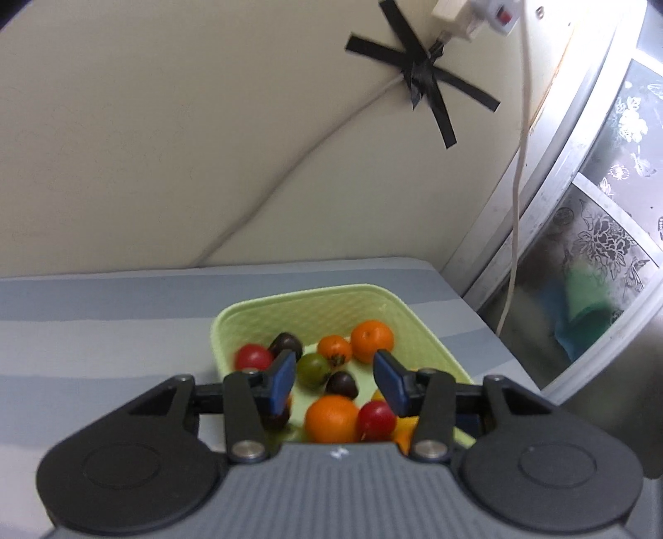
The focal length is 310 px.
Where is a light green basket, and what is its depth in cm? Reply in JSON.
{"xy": [311, 315], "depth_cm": 25.1}
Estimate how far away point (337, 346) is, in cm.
24.2
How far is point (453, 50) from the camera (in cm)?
23.9
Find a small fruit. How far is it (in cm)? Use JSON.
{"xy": [330, 420], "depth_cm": 18.2}
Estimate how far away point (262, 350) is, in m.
0.21
